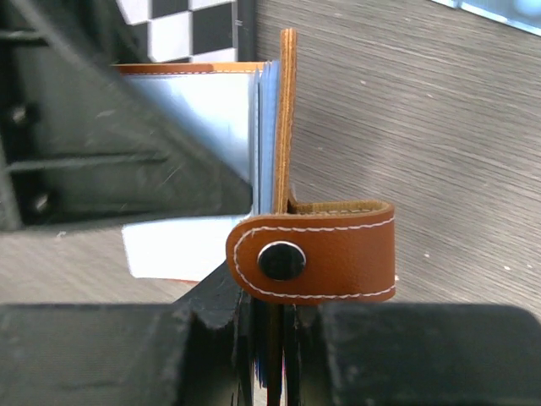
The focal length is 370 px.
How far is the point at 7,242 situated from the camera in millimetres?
344

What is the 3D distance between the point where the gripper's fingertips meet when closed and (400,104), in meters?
0.149

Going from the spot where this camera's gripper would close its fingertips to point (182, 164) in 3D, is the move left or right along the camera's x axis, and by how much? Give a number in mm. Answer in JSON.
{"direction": "left", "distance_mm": 31}

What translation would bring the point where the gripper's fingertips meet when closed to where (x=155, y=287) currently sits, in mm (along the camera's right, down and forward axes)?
(-90, 49, 139)

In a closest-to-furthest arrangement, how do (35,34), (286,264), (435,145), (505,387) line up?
(505,387)
(286,264)
(35,34)
(435,145)

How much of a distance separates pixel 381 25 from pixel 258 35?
90 millimetres

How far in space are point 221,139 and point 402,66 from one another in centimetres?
16.2

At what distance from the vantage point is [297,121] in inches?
10.27

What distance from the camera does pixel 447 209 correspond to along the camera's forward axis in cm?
22.5

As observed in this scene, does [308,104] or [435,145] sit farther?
[308,104]

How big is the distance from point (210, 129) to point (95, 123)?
39 millimetres

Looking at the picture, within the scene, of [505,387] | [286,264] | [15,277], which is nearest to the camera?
[505,387]

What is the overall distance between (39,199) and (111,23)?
0.256ft

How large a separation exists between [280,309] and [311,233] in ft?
0.078

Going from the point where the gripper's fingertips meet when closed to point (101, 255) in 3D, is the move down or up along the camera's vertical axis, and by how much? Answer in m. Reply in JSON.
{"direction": "down", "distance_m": 0.027}

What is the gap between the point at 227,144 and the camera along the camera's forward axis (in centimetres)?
13.8

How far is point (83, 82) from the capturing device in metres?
0.118

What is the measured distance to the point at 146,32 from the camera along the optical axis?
283mm

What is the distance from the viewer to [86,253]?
0.313m

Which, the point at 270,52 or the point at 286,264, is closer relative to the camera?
the point at 286,264

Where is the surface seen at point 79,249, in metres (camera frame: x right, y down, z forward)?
(-0.165, 0.040, 0.316)

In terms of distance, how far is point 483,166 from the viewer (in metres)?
0.221

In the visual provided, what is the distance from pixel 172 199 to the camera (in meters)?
0.133

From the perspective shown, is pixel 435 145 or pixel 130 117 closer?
pixel 130 117

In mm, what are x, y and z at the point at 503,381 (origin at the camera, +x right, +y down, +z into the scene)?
(19, 15, 30)

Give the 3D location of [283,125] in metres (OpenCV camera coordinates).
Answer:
(0.003, -0.019, 0.090)
